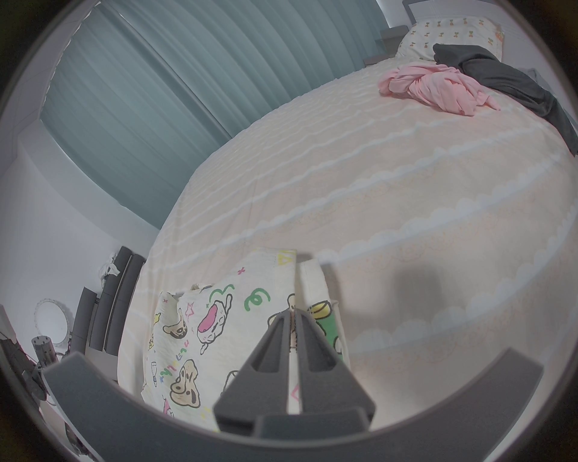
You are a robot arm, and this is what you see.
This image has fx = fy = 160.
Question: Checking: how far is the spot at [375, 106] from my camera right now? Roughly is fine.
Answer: ~0.26 metres

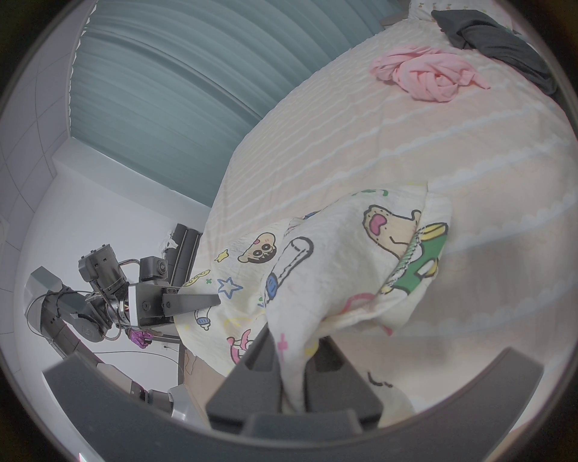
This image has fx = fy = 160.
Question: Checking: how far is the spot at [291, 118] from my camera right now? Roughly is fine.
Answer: ~0.57 metres

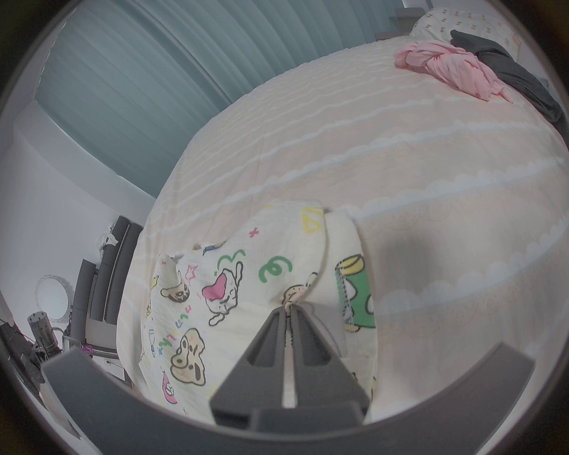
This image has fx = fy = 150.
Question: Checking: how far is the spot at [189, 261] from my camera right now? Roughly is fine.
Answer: ~0.15 metres

